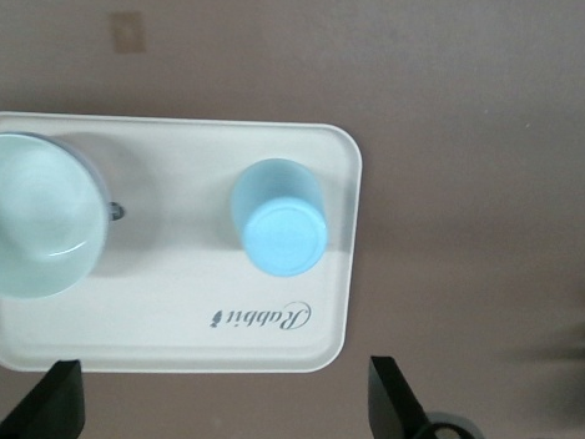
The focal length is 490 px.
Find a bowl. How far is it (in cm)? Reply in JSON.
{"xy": [16, 212], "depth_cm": 37.1}
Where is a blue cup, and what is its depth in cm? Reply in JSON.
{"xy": [281, 221], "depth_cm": 30.4}
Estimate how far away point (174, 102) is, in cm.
37.5
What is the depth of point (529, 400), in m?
0.47
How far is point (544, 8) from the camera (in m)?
0.38
